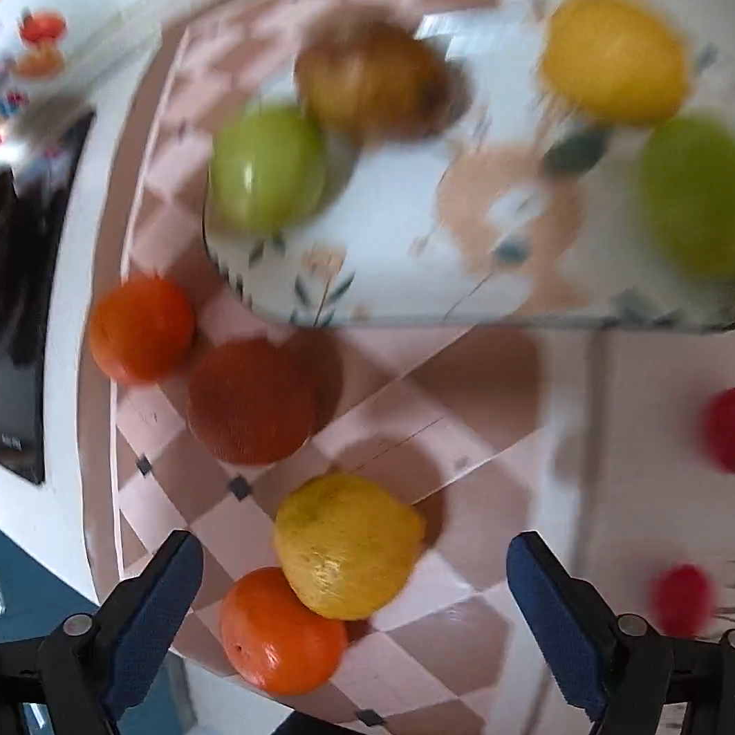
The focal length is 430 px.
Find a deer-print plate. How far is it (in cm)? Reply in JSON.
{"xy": [453, 226], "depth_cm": 16.0}
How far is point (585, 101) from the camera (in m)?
0.108
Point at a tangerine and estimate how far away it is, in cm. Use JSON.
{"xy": [277, 644], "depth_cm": 15.7}
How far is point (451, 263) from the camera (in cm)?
16.0
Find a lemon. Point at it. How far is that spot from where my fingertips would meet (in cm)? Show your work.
Where the fingertips would meet: at (356, 537), depth ~ 12.9 cm
Lemon: at (346, 541), depth ~ 14.2 cm
Forward = object depth - fingertip depth = 14.2 - 12.9 = 1.3 cm
Right of the fingertips ~ -0.3 cm
Down from the fingertips ~ 0.5 cm
Total distance = sqrt(forward**2 + right**2 + down**2) = sqrt(1.3**2 + (-0.3)**2 + 0.5**2) = 1.4 cm
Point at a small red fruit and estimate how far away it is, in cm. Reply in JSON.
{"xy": [684, 588], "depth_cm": 11.5}
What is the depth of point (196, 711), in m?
1.426
